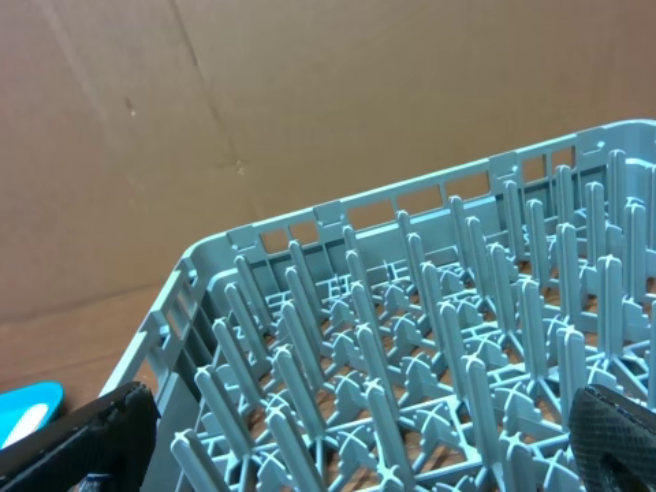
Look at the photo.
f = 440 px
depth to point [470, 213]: 45.1 cm.
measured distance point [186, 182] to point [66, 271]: 23.9 cm.
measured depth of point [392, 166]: 58.7 cm.
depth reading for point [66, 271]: 67.6 cm.
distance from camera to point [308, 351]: 33.6 cm.
